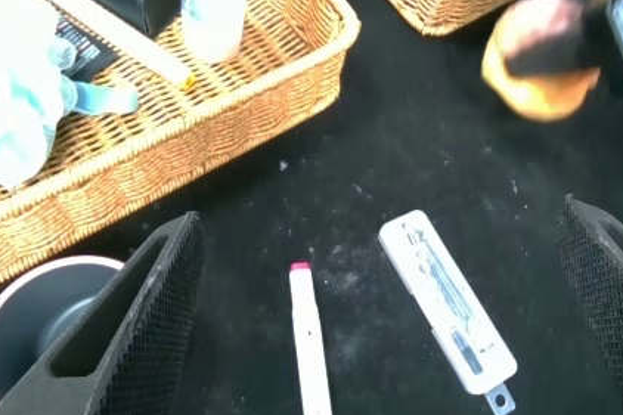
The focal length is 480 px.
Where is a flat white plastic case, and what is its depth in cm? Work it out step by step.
Location: (448, 313)
Edge pixels: (397, 219), (511, 409)
Apparent size = sqrt((511 - 397)^2 + (409 - 219)^2) = 222 px
Physical size: about 14.5 cm
Distance = focal length * physical size / apparent size = 480 * 14.5 / 222 = 31.4 cm
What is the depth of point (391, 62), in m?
0.397
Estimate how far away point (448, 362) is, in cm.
31.2
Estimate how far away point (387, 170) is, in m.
0.358
